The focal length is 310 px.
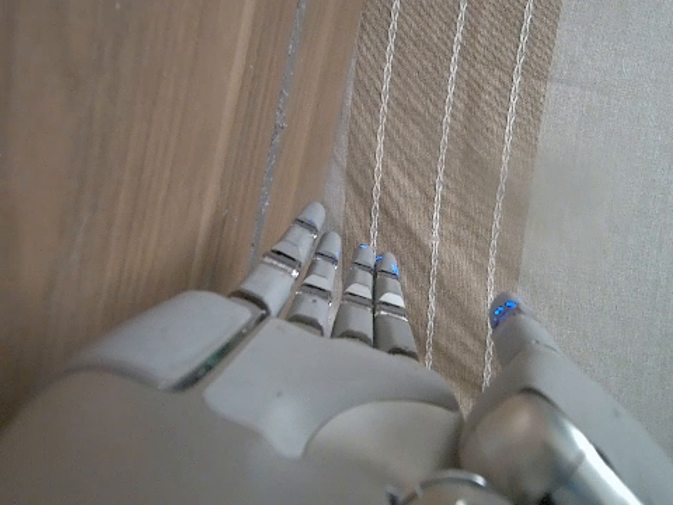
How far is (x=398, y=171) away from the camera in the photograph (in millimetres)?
517

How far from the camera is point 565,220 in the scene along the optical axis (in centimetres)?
48.5

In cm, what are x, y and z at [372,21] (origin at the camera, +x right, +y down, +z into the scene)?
(6.1, -34.0, 51.0)

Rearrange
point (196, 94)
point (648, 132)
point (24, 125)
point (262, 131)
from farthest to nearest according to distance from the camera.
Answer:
point (648, 132)
point (262, 131)
point (196, 94)
point (24, 125)

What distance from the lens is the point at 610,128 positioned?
0.465 m

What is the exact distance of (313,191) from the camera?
44.9 centimetres

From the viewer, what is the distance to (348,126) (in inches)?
20.65

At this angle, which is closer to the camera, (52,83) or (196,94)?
(52,83)

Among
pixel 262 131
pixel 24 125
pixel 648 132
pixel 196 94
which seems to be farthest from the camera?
pixel 648 132

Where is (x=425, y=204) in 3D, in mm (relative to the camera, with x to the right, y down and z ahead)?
(152, -75, 515)

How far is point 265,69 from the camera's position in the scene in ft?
0.732

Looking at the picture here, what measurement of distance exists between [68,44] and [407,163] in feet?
1.522

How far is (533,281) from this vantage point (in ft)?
1.637

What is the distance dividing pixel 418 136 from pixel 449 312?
279 mm

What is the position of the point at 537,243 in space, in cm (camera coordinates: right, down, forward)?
(34.6, -1.5, 49.4)

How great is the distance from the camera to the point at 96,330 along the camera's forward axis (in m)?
0.133

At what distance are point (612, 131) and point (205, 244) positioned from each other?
625 millimetres

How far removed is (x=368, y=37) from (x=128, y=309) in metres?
0.520

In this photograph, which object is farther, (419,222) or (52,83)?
(419,222)

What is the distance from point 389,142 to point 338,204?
0.126 meters

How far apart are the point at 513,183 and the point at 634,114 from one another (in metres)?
0.224

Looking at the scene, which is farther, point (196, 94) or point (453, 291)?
point (453, 291)

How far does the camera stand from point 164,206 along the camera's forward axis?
0.155 meters
